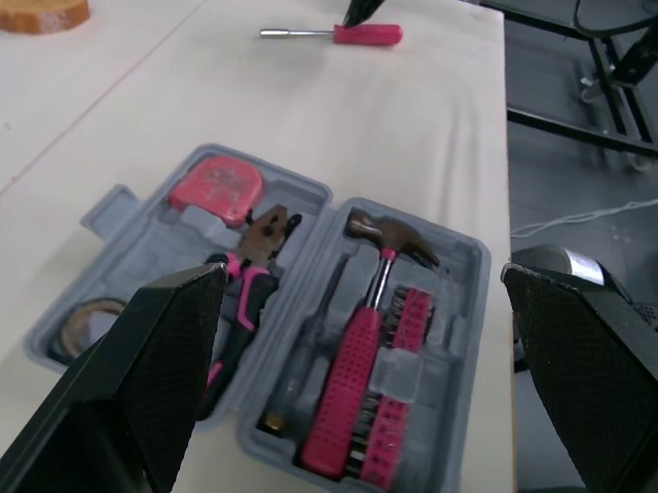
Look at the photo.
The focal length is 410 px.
Q: What's the camera's distance to pixel (266, 204)?
A: Roughly 30.7 cm.
Q: Is the slim driver at (368, 35) or pixel (397, 168) the nearer one?
A: Pixel (397, 168).
Q: Tell me if pixel (198, 300) is farther away than pixel (496, 473). Reply YES or NO.
A: NO.
